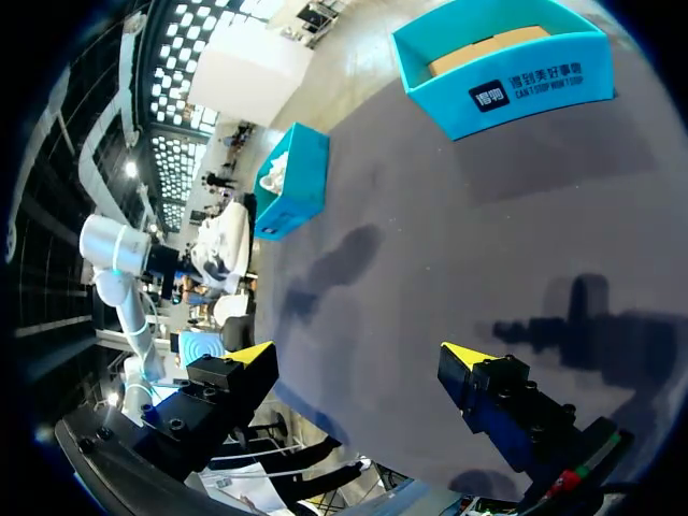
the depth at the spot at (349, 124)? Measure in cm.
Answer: 61.9 cm.
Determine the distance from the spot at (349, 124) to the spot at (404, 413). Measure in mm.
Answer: Approximately 778 mm.
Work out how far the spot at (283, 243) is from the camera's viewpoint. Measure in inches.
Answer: Depth: 33.1 in.
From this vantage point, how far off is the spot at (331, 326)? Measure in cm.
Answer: That's 54.1 cm.
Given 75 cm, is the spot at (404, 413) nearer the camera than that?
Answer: Yep
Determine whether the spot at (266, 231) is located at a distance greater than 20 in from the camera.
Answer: Yep
